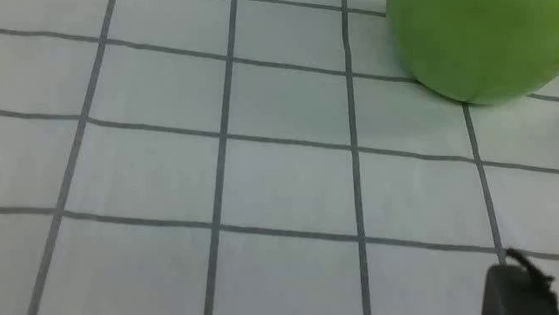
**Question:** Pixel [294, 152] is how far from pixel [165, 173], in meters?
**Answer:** 0.047

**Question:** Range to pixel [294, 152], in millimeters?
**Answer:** 273

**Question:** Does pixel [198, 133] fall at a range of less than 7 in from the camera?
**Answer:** No.

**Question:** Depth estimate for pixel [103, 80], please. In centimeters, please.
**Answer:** 28.1

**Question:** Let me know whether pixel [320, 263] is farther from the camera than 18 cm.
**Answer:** Yes.

